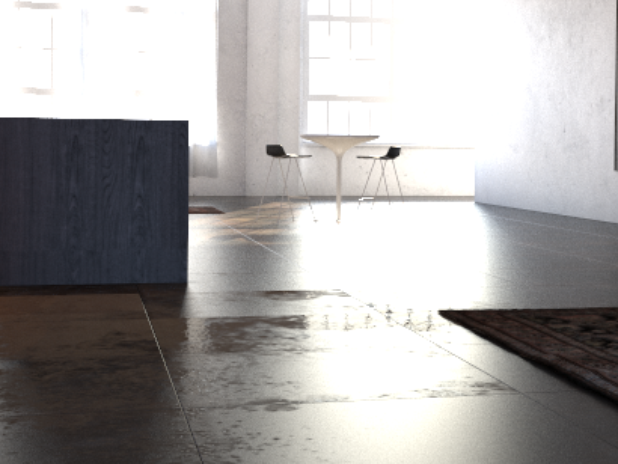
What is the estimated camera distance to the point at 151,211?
8.04m

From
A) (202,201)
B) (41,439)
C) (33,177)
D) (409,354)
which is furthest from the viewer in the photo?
(202,201)

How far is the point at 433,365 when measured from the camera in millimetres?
5009

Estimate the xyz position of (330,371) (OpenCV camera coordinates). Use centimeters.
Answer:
(8, 50, 490)

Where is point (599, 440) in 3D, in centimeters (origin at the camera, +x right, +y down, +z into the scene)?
(81, 59, 369)

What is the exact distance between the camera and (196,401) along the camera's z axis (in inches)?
172

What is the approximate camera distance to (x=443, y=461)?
11.4 ft

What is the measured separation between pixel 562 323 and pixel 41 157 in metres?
3.38

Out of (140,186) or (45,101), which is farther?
(45,101)

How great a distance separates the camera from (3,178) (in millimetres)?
7904

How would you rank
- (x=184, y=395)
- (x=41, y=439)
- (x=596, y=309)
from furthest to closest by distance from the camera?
(x=596, y=309) → (x=184, y=395) → (x=41, y=439)

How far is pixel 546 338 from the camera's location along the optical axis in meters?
5.56

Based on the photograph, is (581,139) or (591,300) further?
(581,139)

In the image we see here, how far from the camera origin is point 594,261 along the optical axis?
9565mm

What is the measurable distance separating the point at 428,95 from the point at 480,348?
57.3ft

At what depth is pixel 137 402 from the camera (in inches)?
171

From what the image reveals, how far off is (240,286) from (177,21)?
14.4 m

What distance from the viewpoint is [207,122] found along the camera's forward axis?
852 inches

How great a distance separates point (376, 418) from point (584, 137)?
12.0 m

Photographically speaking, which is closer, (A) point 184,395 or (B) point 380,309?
(A) point 184,395

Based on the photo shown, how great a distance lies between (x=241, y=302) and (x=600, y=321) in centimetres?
196

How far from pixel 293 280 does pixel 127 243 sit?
995mm

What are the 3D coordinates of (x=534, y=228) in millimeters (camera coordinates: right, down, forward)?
(2303, -34, 13548)
